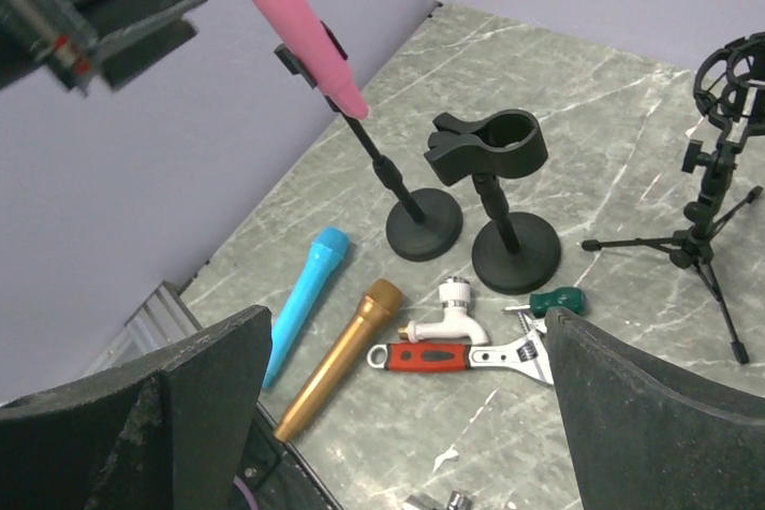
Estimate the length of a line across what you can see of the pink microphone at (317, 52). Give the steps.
True span: about 2.8 cm
Opposite edges: (302, 64), (332, 42)
Span in the image = sqrt((332 - 302)^2 + (64 - 42)^2) = 37 px
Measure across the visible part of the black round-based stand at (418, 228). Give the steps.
True span: about 10.8 cm
Opposite edges: (392, 248), (456, 202)
Span in the image = sqrt((456 - 392)^2 + (248 - 202)^2) = 79 px
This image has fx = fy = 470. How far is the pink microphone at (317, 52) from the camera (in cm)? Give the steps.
Distance = focal length * true span / span in the image = 470 * 2.8 / 37 = 35.6 cm
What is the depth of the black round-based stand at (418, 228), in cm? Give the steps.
Distance = focal length * true span / span in the image = 470 * 10.8 / 79 = 64.3 cm
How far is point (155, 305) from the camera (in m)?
0.77
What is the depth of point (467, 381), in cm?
53.9
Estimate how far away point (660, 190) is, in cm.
55.8
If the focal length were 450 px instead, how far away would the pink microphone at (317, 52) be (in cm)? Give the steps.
Distance = focal length * true span / span in the image = 450 * 2.8 / 37 = 34.1 cm
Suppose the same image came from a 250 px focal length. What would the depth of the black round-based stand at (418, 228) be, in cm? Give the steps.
Distance = focal length * true span / span in the image = 250 * 10.8 / 79 = 34.2 cm
